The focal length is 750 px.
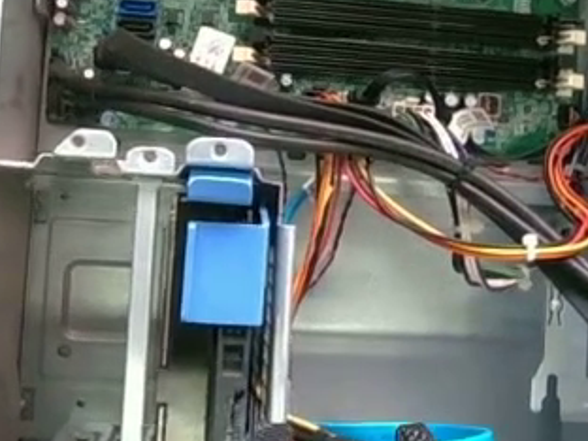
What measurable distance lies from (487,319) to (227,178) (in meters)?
0.217

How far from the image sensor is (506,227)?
28.0 centimetres

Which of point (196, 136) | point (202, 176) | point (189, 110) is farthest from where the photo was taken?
point (196, 136)

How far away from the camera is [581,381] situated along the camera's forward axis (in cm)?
31.1

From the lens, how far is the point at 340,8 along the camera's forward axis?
0.332m

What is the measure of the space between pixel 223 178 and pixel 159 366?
0.054 meters

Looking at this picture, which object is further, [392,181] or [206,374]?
[392,181]

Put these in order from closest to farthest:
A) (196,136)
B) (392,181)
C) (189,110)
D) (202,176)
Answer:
(202,176)
(189,110)
(196,136)
(392,181)

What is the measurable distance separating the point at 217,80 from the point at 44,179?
0.120 metres

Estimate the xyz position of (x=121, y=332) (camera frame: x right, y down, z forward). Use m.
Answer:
(-0.079, 0.051, 0.346)

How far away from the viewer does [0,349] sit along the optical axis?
0.298 meters

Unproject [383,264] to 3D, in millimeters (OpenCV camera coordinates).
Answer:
(43, 21, 362)

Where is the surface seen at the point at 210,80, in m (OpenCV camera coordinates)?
(-0.030, -0.050, 0.261)

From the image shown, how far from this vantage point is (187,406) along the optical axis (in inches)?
7.89

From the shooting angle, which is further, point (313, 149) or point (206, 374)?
point (313, 149)

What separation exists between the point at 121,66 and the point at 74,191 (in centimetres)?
8.6

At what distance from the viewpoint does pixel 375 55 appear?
333 millimetres

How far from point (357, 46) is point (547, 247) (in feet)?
0.420

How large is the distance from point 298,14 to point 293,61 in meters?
0.022

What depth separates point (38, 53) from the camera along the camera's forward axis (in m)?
0.315

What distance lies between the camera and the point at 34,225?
1.114ft

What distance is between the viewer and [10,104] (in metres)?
0.280

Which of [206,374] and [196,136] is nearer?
[206,374]
